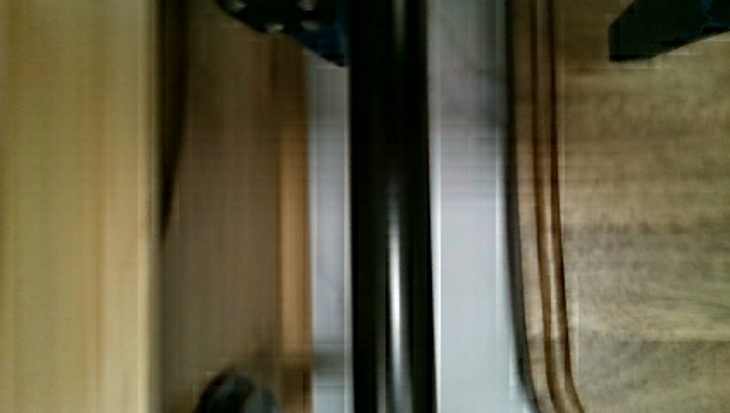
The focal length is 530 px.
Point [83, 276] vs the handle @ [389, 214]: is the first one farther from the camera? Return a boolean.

false

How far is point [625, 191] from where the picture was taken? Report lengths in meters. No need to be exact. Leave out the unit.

0.20

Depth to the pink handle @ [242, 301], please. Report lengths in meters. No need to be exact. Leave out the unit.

pink handle not found

